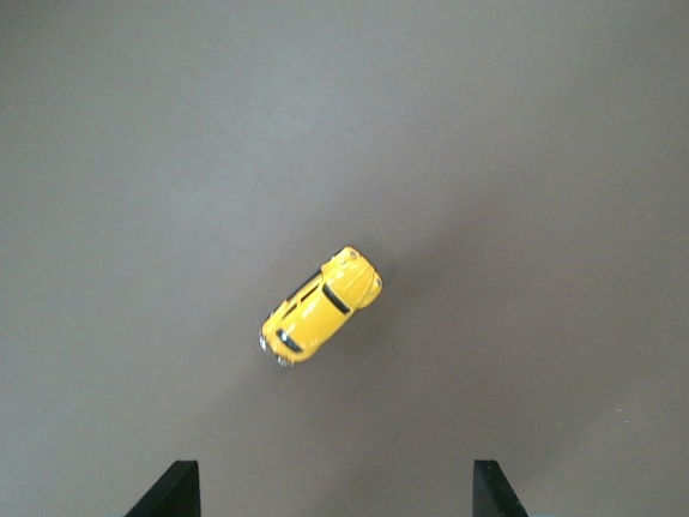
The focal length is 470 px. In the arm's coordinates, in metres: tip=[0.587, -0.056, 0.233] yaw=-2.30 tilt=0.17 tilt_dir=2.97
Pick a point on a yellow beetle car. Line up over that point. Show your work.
Yellow beetle car: pixel (345, 284)
Going straight down, the gripper lands at: (329, 313)
Gap right in the picture ≈ 0.013 m
Gap up in the picture ≈ 0.021 m
Picture right, in the arm's axes = (cos(yaw), sin(yaw)) = (cos(-2.30), sin(-2.30)) = (-0.666, -0.746)
Picture up, in the arm's axes = (-sin(yaw), cos(yaw)) = (0.746, -0.666)
Move = gap right × picture right + gap up × picture up = 0.013 × (-0.666, -0.746) + 0.021 × (0.746, -0.666) = (0.007, -0.024) m
New position = tip + move = (0.587, -0.056) + (0.007, -0.024) = (0.594, -0.080) m
Length of the move = √(0.007² + (-0.024)²) = 0.025 m
Lined up to begin with (within 0.02 m)? 0.025 ≥ 0.02, so no
